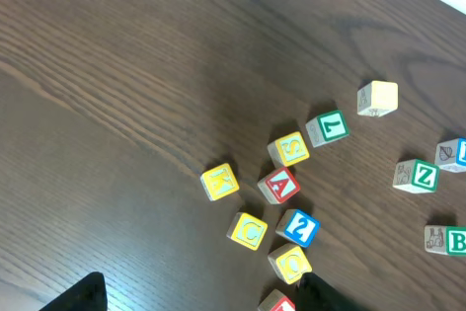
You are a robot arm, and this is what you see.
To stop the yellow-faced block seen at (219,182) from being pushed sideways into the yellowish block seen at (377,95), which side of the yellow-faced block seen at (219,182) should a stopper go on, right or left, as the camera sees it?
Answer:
Right
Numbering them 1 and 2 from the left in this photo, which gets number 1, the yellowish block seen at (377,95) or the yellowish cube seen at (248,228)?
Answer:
The yellowish cube
